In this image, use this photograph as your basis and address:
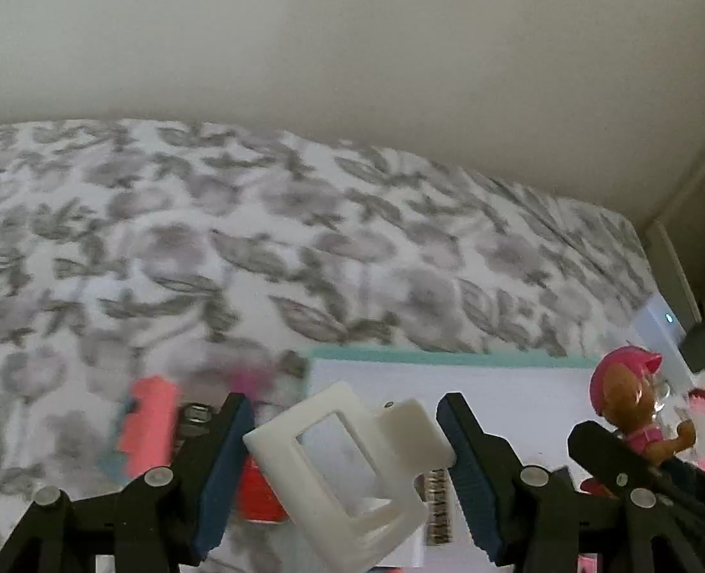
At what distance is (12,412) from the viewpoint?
0.663 feet

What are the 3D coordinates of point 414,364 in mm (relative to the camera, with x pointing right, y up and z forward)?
(44, -54, 270)

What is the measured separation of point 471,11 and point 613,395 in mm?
402

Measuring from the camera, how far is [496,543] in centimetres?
6.6

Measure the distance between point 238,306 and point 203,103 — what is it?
294mm

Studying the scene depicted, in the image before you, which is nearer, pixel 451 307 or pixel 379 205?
pixel 451 307

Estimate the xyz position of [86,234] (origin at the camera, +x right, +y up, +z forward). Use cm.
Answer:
(-24.6, 5.1, 30.2)

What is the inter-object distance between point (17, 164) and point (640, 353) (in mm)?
610

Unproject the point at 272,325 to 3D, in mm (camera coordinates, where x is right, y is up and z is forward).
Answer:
(-59, -29, 287)

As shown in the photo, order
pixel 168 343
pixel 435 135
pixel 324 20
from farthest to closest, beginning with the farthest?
pixel 435 135 → pixel 324 20 → pixel 168 343

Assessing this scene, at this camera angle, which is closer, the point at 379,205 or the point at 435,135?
the point at 379,205

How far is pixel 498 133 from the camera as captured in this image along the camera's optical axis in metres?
0.451

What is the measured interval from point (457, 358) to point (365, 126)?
31.4 cm

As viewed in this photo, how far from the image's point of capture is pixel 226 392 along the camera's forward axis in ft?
0.829

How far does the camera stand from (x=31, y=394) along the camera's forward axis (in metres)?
0.215

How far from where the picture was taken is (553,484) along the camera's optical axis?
73mm

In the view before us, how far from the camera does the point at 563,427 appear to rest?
276 millimetres

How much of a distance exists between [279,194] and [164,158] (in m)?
0.141

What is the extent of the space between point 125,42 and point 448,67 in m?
0.390

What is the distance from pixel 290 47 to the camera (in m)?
0.381

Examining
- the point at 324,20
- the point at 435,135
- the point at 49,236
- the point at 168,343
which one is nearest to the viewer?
the point at 168,343

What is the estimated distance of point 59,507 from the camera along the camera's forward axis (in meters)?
0.058

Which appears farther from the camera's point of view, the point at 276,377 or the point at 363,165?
the point at 363,165
